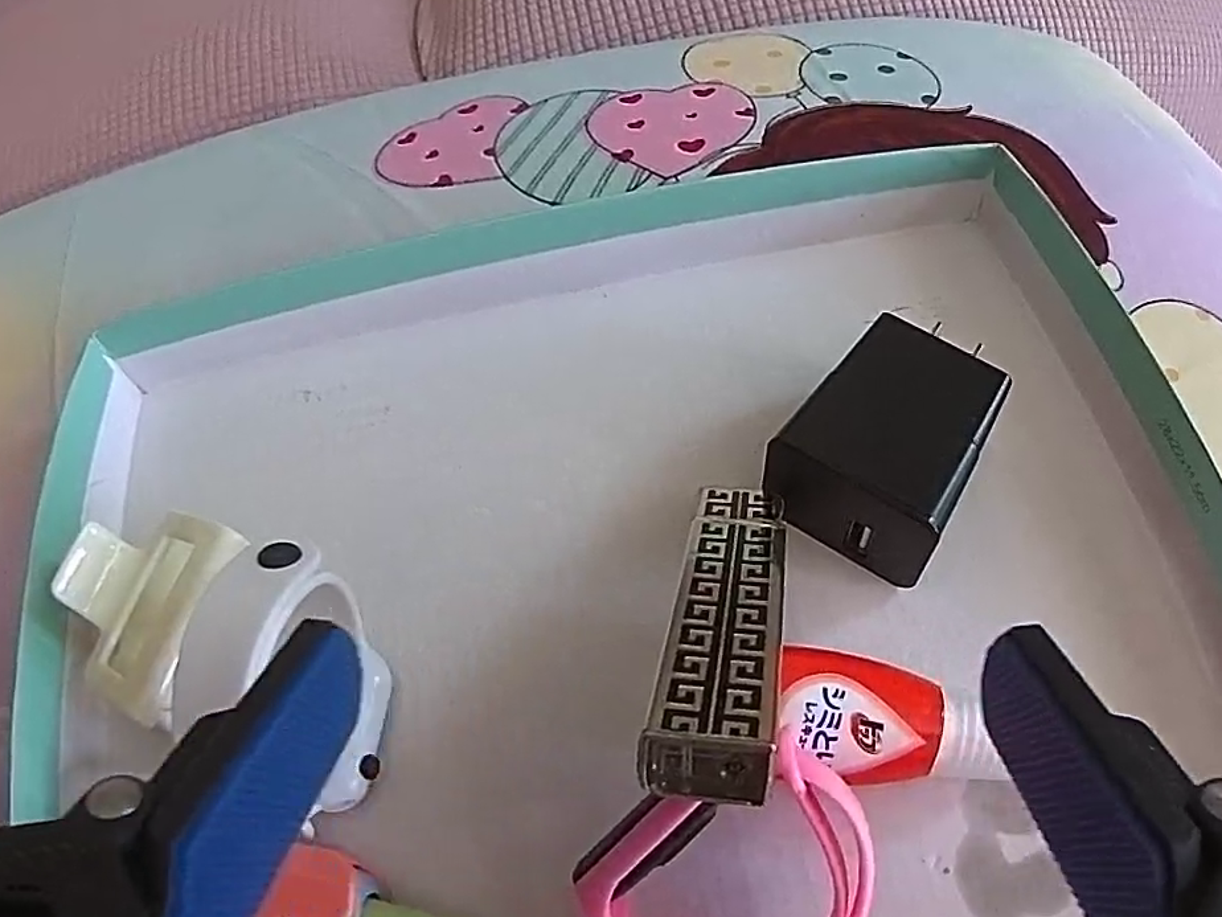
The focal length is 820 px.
the black charger - width - 39mm
approx. length of the black charger - 57mm
the black charger distance from lens - 167mm
